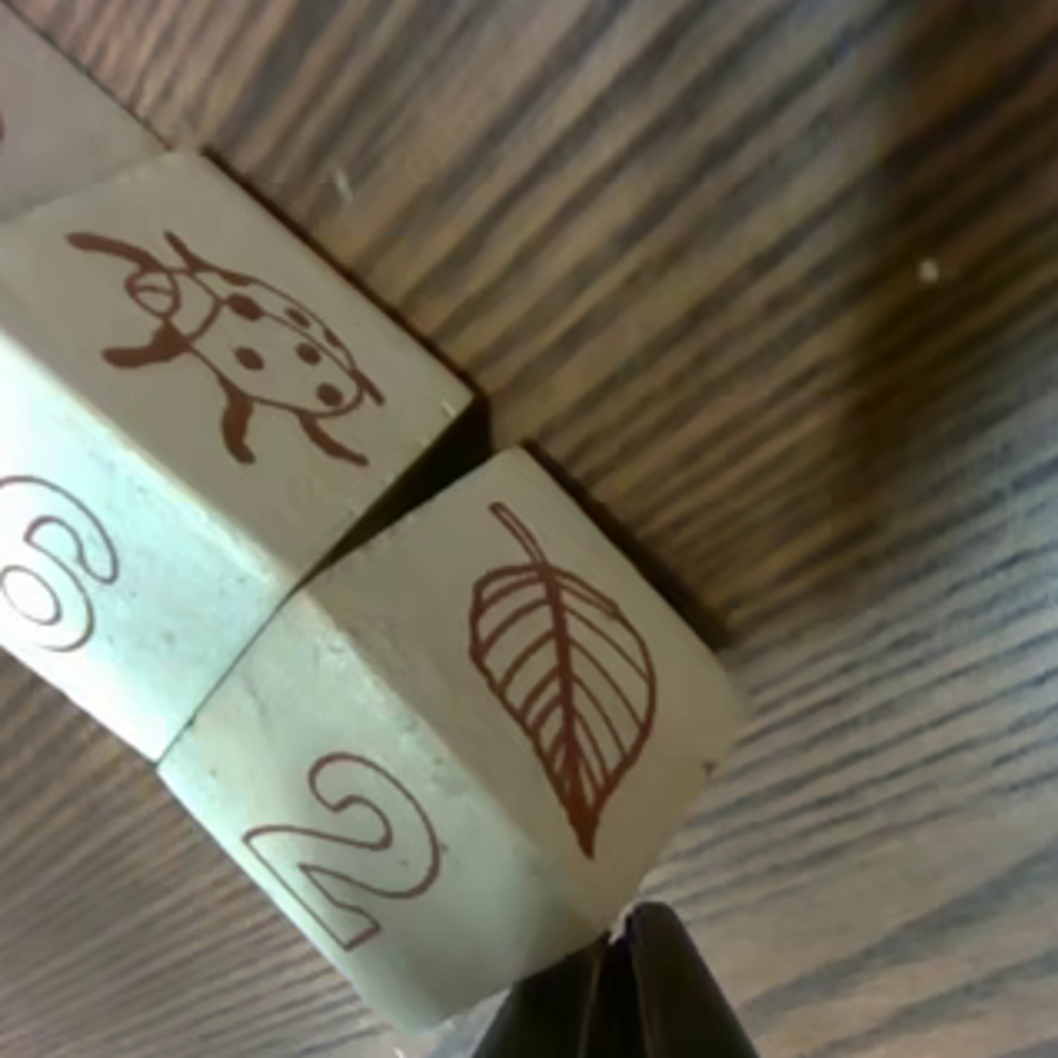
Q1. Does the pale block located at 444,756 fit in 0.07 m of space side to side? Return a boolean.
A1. true

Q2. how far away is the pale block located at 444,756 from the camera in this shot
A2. 0.074 m

